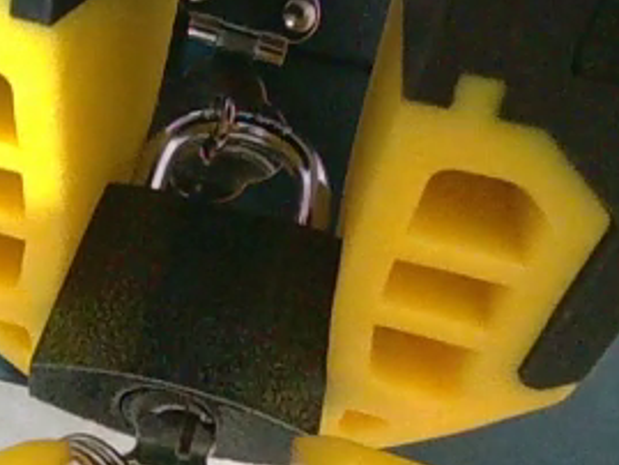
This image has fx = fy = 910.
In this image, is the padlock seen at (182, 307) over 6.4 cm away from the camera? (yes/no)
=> yes
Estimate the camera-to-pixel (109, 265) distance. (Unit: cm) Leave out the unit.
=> 10.0
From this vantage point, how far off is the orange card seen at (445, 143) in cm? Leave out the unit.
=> orange card not found
